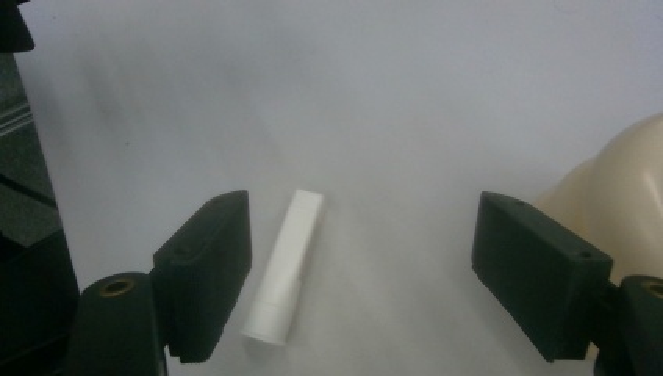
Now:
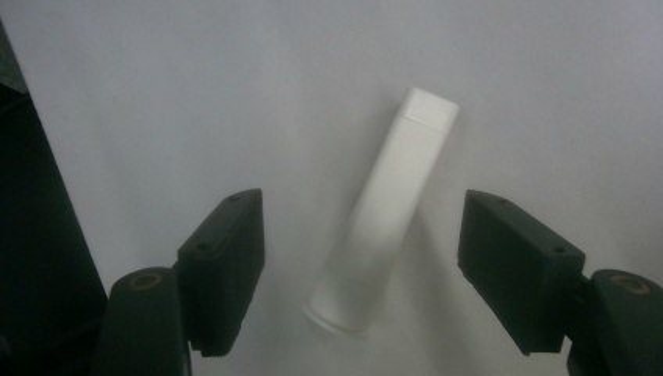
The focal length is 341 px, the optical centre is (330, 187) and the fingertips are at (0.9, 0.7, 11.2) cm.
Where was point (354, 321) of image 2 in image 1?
[285, 337]
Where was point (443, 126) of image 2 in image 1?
[315, 207]
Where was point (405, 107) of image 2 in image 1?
[292, 201]
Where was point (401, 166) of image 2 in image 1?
[293, 234]
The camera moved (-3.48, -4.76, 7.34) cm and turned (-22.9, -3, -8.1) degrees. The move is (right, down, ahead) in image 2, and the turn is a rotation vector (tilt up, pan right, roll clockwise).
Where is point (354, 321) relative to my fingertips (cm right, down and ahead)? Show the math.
Match in image 1: (285, 337)
Lens distortion: small
Without the rotation = (285, 337) rotated by (22.9, 3, 8.1) degrees = (296, 186)
Shift in y = 186 - 321 = -135 px
Pixels from centre = 186 - 187 = -1 px
Depth = (focal length × move down - pixels from centre × move ahead) / shift = (341 × (-4.76) - (-1) × 7.34) / (-135) = (-1623.16 - (-7.34)) / (-135) = -1615.82 / (-135) = 12.0 cm
Right of the camera = (x - centre x) × depth / focal length = (354 - 330) × 12.0 / 341 = 0.8 cm
Down from the camera = (y - centre y) × depth / focal length = (321 - 187) × 12.0 / 341 = 4.7 cm
Offset = (right, down, depth) - fingertips = (0.8, 4.7, 12.0) - (0.9, 0.7, 11.2) = (-0.1, 4.0, 0.8) cm
Would closing now pinch that exact spot? no
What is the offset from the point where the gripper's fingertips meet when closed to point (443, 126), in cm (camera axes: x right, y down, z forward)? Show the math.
Match in image 1: (315, 207)
Lens distortion: small
Without the rotation = (315, 207) rotated by (22.9, 3, 8.1) degrees = (340, 65)
Shift in x = 340 - 443 = -103 px
Pixels from centre = 340 - 330 = 10 px
Depth = (focal length × move right - pixels from centre × move ahead) / shift = (341 × (-3.48) - 10 × 7.34) / (-103) = (-1186.68 - 73.4) / (-103) = -1260.08 / (-103) = 12.2 cm
Right of the camera = (x - centre x) × depth / focal length = (443 - 330) × 12.2 / 341 = 4.0 cm
Down from the camera = (y - centre y) × depth / focal length = (126 - 187) × 12.2 / 341 = -2.2 cm
Offset = (right, down, depth) - fingertips = (4.0, -2.2, 12.2) - (0.9, 0.7, 11.2) = (3.1, -2.9, 1.0) cm
Would closing now pinch that exact spot? no
